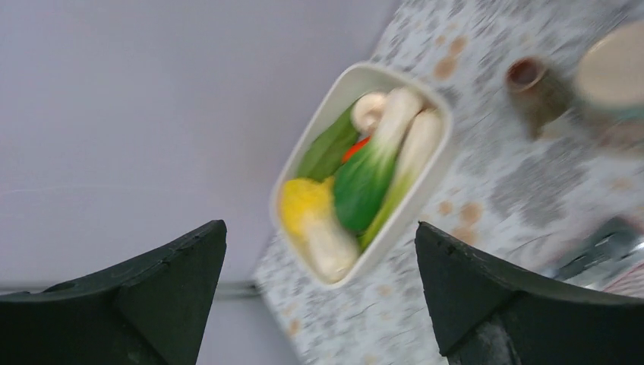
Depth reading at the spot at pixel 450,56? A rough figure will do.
55 cm.
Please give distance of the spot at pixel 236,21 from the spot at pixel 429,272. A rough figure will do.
Close to 52 cm.
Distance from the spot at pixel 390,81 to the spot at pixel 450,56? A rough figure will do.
11 cm or so.
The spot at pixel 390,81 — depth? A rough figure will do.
55 cm, roughly.
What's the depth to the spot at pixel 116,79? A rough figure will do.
The camera is 47 cm from the spot at pixel 116,79.
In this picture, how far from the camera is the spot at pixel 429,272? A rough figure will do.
The depth is 13 cm.
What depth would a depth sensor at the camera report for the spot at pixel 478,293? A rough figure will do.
That's 9 cm.
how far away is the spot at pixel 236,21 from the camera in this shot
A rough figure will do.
52 cm from the camera.
